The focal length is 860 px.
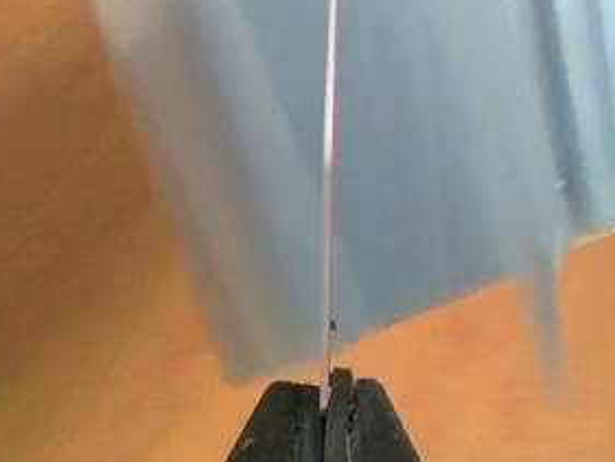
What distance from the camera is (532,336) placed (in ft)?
1.28

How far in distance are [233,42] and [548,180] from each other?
0.07 meters

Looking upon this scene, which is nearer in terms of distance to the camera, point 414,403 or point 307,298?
point 307,298

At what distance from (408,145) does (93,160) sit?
24.7cm

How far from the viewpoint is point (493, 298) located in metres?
0.40

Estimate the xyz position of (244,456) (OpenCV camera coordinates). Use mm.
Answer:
(-5, 19, 75)

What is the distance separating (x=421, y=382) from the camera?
36.0cm

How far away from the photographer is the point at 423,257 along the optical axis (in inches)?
6.79

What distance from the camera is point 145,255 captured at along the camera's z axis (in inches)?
14.22

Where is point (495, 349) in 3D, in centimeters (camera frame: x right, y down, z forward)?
(8.2, 5.0, 38.0)

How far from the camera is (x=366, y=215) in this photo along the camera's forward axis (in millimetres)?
169

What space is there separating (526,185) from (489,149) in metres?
0.01

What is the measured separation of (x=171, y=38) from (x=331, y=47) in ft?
0.10

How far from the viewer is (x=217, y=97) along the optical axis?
0.510 feet

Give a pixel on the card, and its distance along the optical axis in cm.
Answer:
(331, 132), 16.3 cm

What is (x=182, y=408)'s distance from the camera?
32.5 cm

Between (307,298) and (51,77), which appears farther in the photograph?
(51,77)

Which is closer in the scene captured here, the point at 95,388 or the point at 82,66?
the point at 95,388
